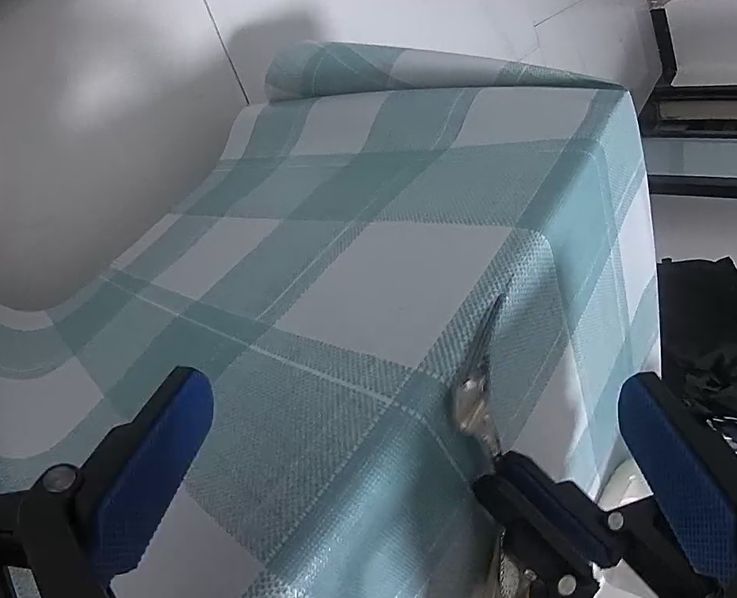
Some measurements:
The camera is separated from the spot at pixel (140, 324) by 25 cm.
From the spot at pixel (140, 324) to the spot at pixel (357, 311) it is 14 cm.
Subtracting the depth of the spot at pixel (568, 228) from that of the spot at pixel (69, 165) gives 22 cm.
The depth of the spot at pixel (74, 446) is 18 cm.
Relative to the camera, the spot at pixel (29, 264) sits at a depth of 39 cm.
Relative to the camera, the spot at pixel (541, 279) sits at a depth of 17 cm.
